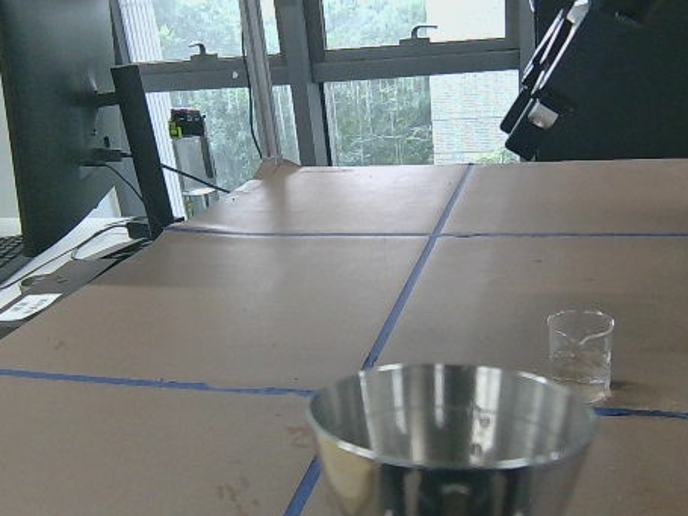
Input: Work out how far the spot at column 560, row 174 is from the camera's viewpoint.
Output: 1160 mm
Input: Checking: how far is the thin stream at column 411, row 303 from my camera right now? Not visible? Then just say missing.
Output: missing
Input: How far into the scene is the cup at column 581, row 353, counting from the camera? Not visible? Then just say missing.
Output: 525 mm
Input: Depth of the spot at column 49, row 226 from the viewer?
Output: 928 mm
